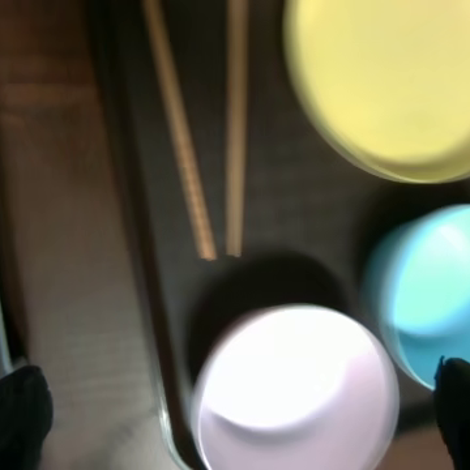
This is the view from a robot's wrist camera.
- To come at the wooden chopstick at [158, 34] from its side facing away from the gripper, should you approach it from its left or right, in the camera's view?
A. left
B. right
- A. left
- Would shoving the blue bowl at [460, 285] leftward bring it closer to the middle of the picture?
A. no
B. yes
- B. yes
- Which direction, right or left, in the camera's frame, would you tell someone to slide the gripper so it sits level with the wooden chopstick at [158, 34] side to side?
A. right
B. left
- B. left
